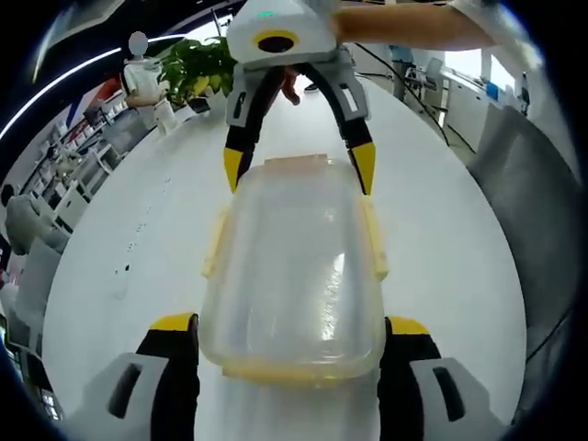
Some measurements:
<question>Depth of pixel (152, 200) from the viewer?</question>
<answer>Around 12.7 inches.</answer>
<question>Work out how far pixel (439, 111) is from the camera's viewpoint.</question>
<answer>Around 81.7 inches.</answer>
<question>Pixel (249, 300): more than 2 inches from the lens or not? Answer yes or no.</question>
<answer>Yes.</answer>
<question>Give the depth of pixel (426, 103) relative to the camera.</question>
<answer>Around 86.8 inches.</answer>
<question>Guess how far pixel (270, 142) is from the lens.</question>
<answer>Around 14.1 inches.</answer>
